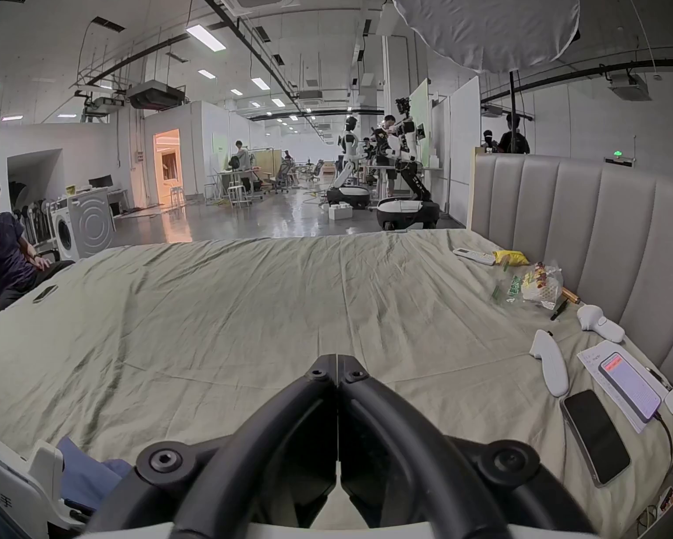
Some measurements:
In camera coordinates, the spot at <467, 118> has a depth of 2.23 meters.
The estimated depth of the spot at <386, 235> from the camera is 1.00 meters.
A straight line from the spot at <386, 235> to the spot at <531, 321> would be 0.67 meters long.
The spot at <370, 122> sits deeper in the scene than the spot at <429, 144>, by 3.14 meters.
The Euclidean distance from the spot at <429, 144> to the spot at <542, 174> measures 3.18 meters.
